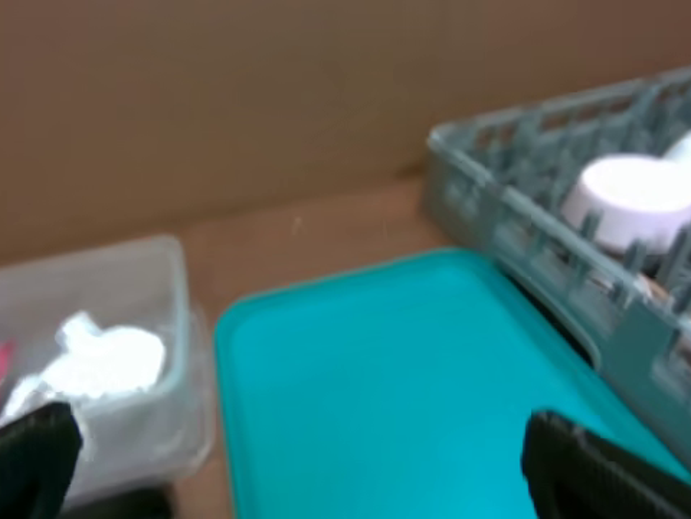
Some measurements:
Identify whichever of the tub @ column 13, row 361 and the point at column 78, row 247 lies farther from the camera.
the point at column 78, row 247
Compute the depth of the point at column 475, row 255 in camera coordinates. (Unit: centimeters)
53.1 cm
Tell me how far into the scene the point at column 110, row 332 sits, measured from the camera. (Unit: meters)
0.438 m
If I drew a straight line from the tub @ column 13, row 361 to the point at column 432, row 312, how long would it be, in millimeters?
418 mm
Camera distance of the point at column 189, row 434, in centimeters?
38.2 cm
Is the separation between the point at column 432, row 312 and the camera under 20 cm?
no
